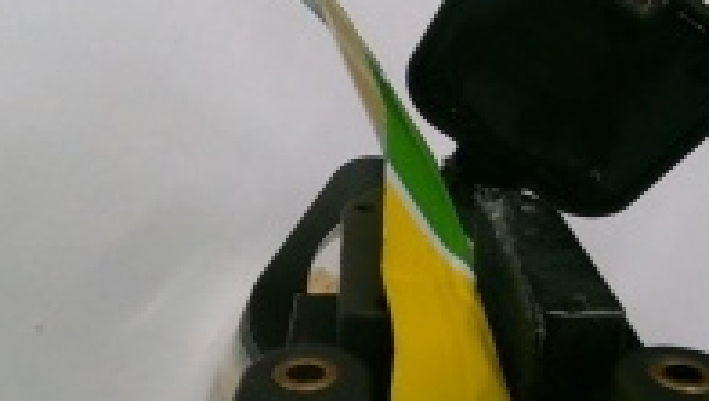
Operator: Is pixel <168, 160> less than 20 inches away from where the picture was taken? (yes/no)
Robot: yes
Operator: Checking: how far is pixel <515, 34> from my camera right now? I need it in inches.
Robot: 7.8 inches
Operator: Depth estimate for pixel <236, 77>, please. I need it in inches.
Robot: 12.9 inches
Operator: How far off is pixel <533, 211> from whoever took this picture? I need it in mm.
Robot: 109 millimeters
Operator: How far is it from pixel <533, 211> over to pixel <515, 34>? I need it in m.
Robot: 0.100 meters
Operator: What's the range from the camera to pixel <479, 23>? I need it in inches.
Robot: 7.9 inches
